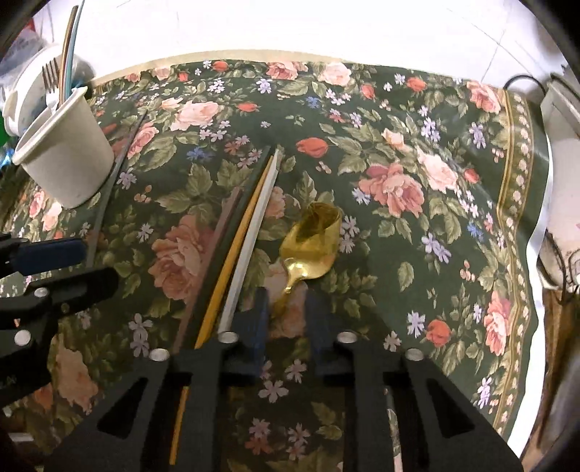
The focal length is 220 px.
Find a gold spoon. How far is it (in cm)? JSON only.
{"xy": [311, 243], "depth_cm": 12.7}
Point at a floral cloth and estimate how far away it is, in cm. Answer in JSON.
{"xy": [416, 163], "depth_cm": 18.2}
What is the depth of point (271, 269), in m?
0.13
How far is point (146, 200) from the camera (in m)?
0.15
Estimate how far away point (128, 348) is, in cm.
10.7
